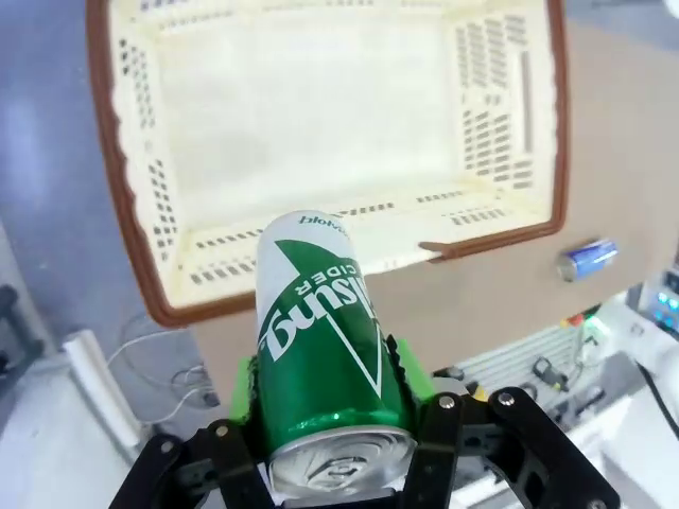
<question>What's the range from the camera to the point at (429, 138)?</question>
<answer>48.2 cm</answer>
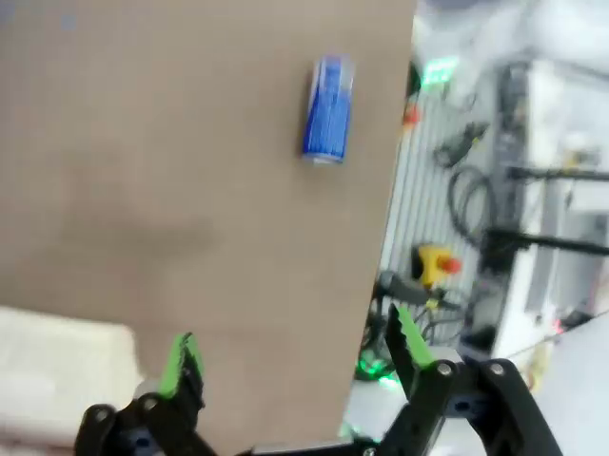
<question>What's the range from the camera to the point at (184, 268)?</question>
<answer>36.4 cm</answer>
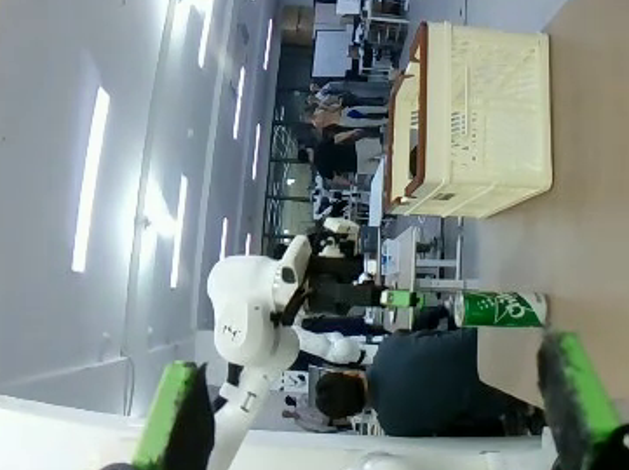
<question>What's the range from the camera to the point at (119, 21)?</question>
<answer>331.5 cm</answer>
